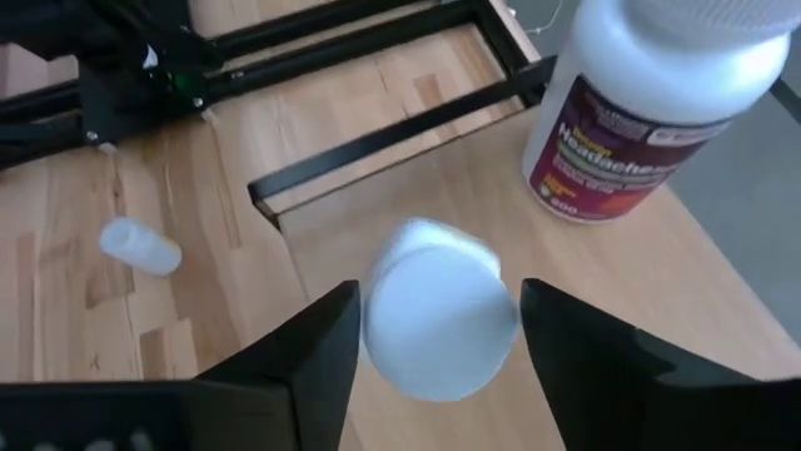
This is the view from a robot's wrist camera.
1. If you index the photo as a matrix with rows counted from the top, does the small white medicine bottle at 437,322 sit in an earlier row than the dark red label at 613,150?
No
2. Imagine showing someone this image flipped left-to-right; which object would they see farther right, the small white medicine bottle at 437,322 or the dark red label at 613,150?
The small white medicine bottle
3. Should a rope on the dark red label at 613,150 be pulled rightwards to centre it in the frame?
No
